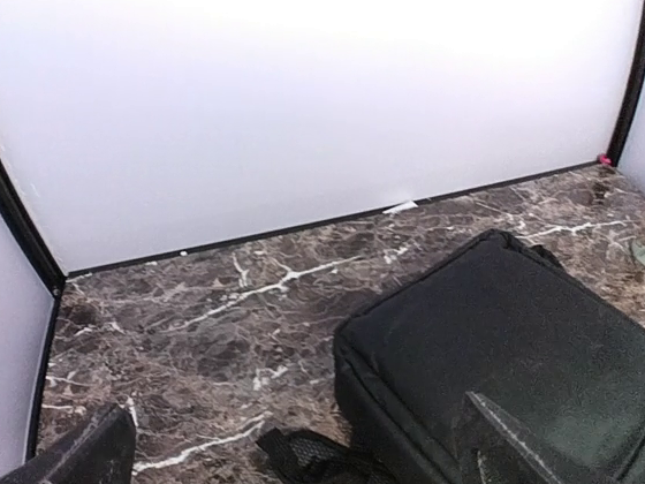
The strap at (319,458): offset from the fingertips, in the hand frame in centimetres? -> 2.9 cm to the right / 25.4 cm down / 14.4 cm forward
